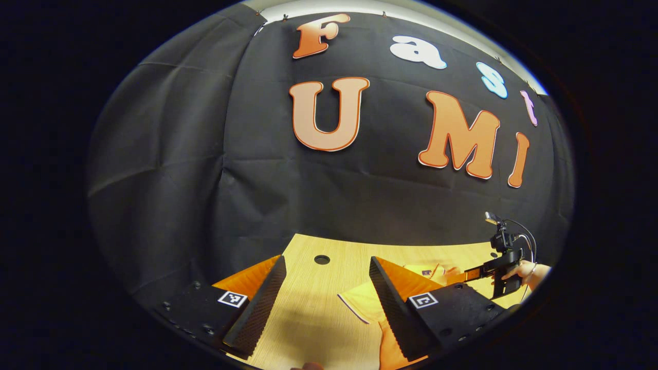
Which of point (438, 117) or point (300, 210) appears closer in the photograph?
point (438, 117)

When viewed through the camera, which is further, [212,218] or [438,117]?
[212,218]

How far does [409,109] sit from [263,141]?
22.52 inches

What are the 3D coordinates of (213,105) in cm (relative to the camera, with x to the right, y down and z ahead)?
(-44.1, -35.6, 43.4)

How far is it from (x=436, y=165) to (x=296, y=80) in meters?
0.673

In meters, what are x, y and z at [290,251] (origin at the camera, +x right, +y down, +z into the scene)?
(-0.149, 0.272, 0.572)

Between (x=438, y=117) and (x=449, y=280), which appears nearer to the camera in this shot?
(x=449, y=280)

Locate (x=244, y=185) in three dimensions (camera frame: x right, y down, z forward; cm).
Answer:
(-36.0, -1.1, 63.8)

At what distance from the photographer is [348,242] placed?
2.186ft

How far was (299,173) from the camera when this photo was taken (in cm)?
67.1

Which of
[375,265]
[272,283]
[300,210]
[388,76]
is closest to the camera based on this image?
[272,283]

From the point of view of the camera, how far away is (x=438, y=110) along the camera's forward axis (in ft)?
1.422

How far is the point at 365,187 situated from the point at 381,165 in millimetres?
112

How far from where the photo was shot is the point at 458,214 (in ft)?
1.796

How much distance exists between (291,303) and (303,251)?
0.880 feet

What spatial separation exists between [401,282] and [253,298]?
3.91 inches

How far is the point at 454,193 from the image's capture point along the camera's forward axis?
52.4 cm

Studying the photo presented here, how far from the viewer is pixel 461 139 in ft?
1.469

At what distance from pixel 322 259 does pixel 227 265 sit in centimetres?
51.7

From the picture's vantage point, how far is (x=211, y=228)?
55.2 cm

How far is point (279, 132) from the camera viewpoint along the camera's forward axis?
611mm

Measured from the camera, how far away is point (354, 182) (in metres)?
0.605

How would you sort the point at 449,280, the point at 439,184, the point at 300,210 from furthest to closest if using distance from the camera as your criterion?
the point at 300,210, the point at 439,184, the point at 449,280
